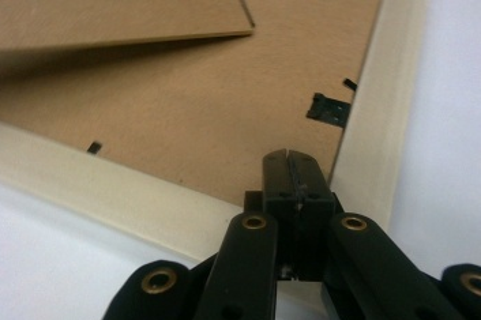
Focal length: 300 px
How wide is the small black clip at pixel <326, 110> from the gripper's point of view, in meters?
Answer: 0.018
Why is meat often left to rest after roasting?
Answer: Resting helps the meat retain its juices when it is carved.
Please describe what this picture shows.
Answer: A black gripper is positioned over the corner of a pale frame with a brown backing board and small black metal fittings, resting on a white surface.
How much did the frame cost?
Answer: The photo cannot show its price.
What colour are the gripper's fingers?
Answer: Black
